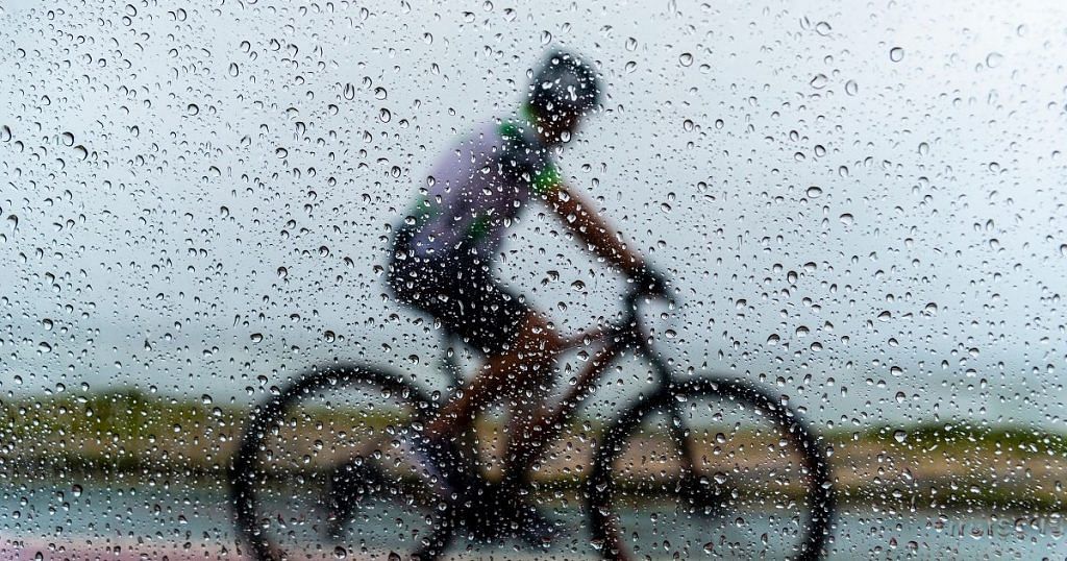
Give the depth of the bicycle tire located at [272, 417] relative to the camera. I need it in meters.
3.655 m

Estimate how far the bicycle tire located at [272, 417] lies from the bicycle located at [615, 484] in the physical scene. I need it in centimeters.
106.0 cm

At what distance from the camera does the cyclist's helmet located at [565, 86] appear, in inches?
142.6 in

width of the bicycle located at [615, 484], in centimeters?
62.5 cm

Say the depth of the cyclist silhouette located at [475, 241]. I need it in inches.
145.3 in

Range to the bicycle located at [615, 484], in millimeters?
3664 mm

